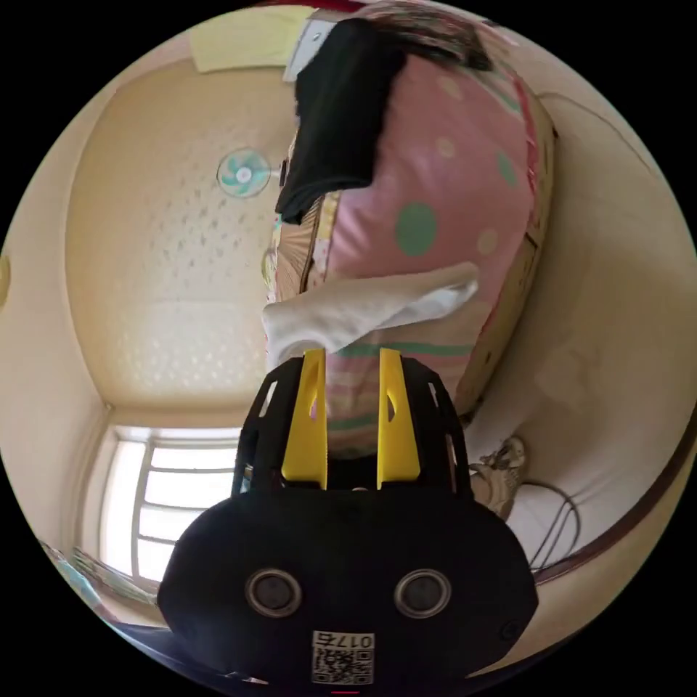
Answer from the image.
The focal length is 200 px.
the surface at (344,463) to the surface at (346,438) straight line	101 mm
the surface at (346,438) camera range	475 mm
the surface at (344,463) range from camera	516 mm
